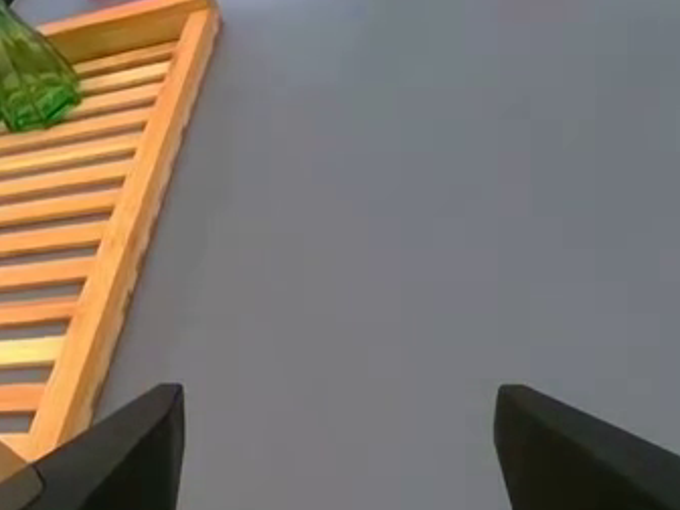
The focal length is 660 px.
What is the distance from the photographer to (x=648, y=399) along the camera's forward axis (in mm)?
236

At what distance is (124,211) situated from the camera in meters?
0.342

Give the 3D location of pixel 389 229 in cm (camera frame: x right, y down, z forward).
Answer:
(2.3, -1.2, 31.7)

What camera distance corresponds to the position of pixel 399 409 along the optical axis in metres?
0.253

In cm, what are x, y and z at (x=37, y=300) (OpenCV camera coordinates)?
(-16.4, 2.4, 33.9)

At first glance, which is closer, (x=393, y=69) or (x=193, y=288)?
(x=193, y=288)

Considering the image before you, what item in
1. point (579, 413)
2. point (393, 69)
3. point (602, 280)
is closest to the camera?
point (579, 413)

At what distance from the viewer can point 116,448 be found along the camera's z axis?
0.075 meters

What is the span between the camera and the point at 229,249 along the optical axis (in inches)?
13.09

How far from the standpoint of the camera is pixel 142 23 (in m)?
0.486

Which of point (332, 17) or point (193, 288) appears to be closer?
point (193, 288)

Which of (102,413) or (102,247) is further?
(102,247)

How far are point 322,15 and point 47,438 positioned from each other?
0.338 metres

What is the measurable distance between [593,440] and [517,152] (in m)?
0.264

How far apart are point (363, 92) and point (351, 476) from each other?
0.236 m

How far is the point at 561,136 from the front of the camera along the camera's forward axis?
0.333 metres

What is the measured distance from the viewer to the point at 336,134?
0.374 meters

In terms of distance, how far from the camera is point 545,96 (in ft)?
1.167

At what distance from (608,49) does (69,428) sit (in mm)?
330

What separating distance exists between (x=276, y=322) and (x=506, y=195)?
12.2cm

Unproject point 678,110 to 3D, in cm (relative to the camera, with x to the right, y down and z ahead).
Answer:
(15.8, -6.7, 32.7)

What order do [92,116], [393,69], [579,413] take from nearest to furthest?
[579,413] → [393,69] → [92,116]

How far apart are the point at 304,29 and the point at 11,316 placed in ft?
0.890
